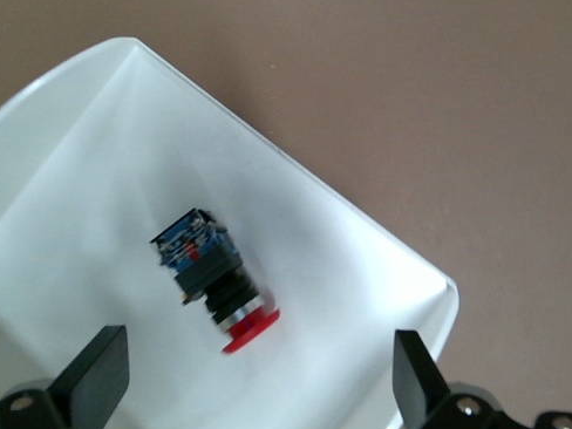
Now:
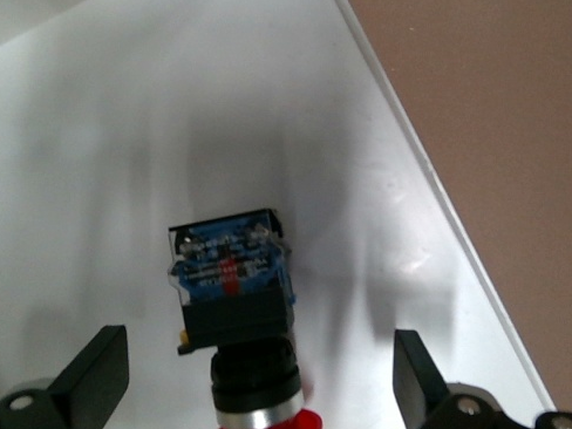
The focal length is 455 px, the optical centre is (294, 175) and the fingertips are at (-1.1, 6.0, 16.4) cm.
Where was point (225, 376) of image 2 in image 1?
[213, 303]
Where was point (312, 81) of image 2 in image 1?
[197, 133]
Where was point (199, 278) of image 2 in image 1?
[176, 259]
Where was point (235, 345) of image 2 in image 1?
[210, 284]
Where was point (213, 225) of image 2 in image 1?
[172, 229]
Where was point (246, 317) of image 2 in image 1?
[208, 267]
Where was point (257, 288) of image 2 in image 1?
[207, 250]
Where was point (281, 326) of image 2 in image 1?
[229, 263]
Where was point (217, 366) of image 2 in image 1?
[207, 301]
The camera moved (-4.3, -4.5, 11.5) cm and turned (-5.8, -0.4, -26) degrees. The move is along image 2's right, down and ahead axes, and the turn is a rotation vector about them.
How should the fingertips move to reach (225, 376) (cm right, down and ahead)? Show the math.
Match in image 1: (213, 303)
Lens distortion: small
Without the rotation = (213, 303) rotated by (5.8, 0.4, 26) degrees = (181, 210)
Shift in y = 210 - 376 = -166 px
Pixels from centre = 210 - 175 = 35 px
Depth = (focal length * move down - pixels from centre * move ahead) / shift = (455 * (-4.5) - 35 * 11.5) / (-166) = (-2047.5 - 402.5) / (-166) = -2450 / (-166) = 14.8 cm
Right of the camera = (x - centre x) * depth / focal length = (225 - 294) * 14.8 / 455 = -2.2 cm
Down from the camera = (y - centre y) * depth / focal length = (376 - 175) * 14.8 / 455 = 6.5 cm
Offset = (right, down, depth) - fingertips = (-2.2, 6.5, 14.8) - (-1.1, 6.0, 16.4) = (-1.1, 0.5, -1.6) cm
Between the fingers? yes
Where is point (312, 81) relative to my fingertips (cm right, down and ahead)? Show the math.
Match in image 1: (197, 133)
Lens distortion: small
Without the rotation = (197, 133) rotated by (5.8, 0.4, 26) degrees = (238, 49)
Shift in x = 238 - 312 = -74 px
Pixels from centre = 238 - 294 = -56 px
Depth = (focal length * move right - pixels from centre * move ahead) / shift = (455 * (-4.3) - (-56) * 11.5) / (-74) = (-1956.5 - (-644)) / (-74) = -1312.5 / (-74) = 17.7 cm
Right of the camera = (x - centre x) * depth / focal length = (312 - 294) * 17.7 / 455 = 0.7 cm
Down from the camera = (y - centre y) * depth / focal length = (81 - 175) * 17.7 / 455 = -3.7 cm
Offset = (right, down, depth) - fingertips = (0.7, -3.7, 17.7) - (-1.1, 6.0, 16.4) = (1.8, -9.7, 1.3) cm
Between the fingers? no
